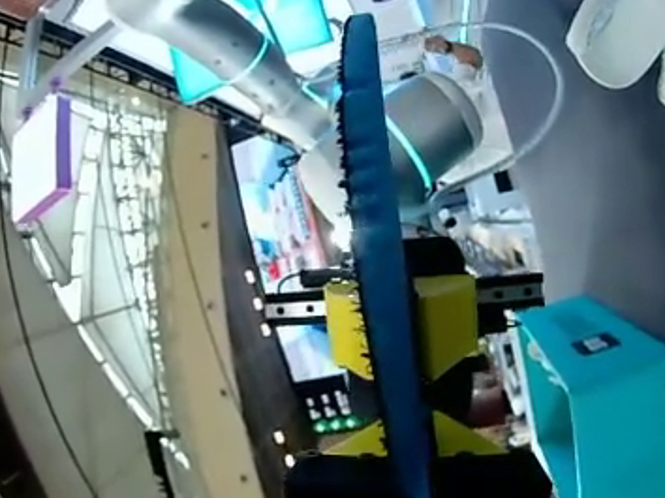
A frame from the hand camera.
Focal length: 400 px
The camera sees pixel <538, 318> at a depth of 0.59 meters.
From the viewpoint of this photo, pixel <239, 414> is 5.60 meters away.
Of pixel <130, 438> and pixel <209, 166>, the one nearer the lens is pixel <130, 438>.
